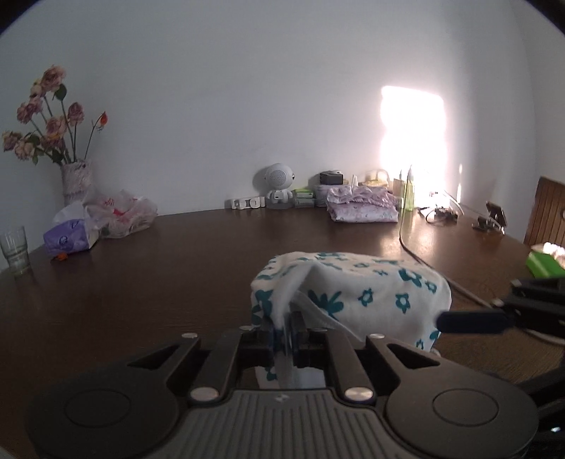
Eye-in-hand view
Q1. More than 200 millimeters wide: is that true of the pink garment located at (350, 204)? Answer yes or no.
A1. No

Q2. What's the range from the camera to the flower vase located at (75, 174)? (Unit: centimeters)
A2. 61.9 centimeters

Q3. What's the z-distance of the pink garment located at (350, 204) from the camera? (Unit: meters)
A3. 0.585 meters

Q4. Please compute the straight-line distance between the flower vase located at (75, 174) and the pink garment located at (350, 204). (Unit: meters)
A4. 0.850 meters

